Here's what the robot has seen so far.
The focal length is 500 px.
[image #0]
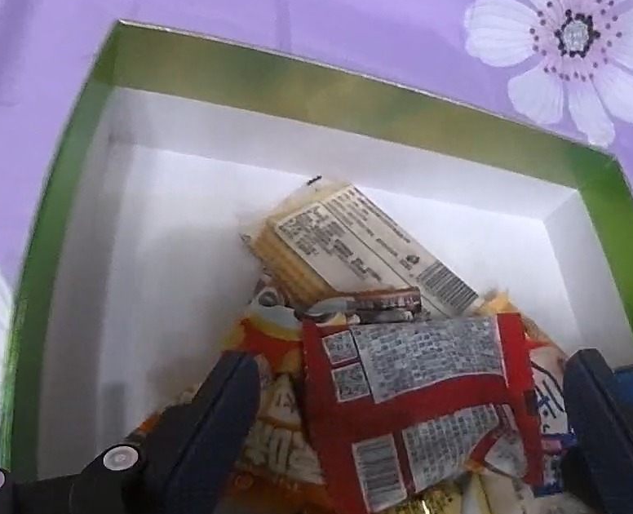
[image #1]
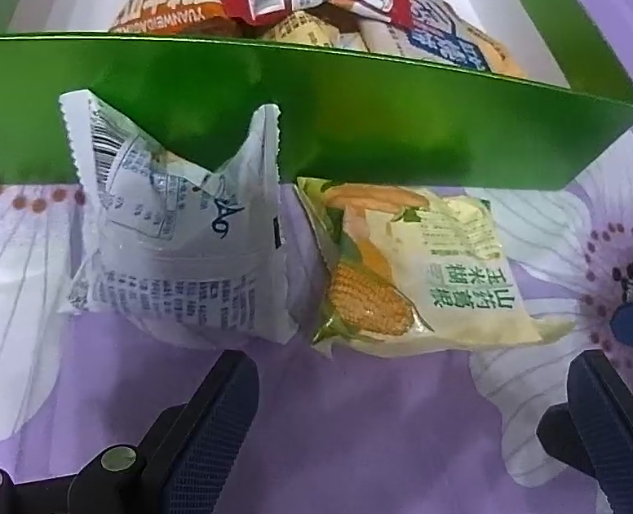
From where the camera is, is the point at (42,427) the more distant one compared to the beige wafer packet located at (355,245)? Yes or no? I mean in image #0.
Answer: no
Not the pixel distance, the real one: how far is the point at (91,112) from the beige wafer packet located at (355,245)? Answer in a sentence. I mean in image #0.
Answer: distance from the point at (91,112) to the beige wafer packet located at (355,245) is roughly 5 inches
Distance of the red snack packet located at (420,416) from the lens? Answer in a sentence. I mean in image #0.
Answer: Relative to the camera, the red snack packet located at (420,416) sits at a depth of 6 inches.
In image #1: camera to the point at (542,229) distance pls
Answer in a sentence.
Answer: Measured from the camera, the point at (542,229) is 9 inches away.
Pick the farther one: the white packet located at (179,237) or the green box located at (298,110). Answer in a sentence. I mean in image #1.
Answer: Of the white packet located at (179,237) and the green box located at (298,110), the one sitting further away is the green box.
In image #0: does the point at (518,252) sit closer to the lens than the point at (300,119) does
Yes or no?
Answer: no
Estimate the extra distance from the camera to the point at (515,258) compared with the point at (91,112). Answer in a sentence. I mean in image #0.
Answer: Subtracting the depth of the point at (91,112) from that of the point at (515,258) gives 4 inches.
